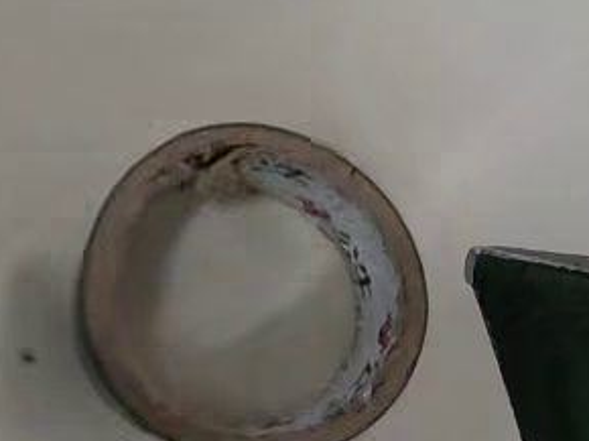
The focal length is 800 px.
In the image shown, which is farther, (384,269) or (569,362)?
(384,269)

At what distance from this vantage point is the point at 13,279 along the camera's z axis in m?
0.11

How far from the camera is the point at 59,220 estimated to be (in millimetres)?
113

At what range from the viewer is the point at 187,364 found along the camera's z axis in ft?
0.38

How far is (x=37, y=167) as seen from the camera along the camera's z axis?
4.49 inches

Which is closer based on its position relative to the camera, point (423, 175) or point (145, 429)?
point (145, 429)

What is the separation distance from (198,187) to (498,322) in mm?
49

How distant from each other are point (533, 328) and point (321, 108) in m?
0.05

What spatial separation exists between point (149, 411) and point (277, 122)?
50 millimetres

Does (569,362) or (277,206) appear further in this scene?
(277,206)

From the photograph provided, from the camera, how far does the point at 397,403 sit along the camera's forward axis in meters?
0.12

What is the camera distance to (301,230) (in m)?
0.13

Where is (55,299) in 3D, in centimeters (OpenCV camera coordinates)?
(-3.4, 1.1, 11.0)

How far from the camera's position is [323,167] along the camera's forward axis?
0.12 meters

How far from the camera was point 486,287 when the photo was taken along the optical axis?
117mm

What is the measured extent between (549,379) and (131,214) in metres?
0.06

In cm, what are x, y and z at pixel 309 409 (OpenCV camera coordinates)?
(0.2, 2.7, 11.7)

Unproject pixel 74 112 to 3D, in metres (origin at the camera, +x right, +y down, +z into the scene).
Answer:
(-0.033, -0.016, 0.118)

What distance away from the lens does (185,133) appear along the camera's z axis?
0.12m

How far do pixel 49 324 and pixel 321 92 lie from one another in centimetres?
5.7

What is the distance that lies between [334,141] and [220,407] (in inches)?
1.78
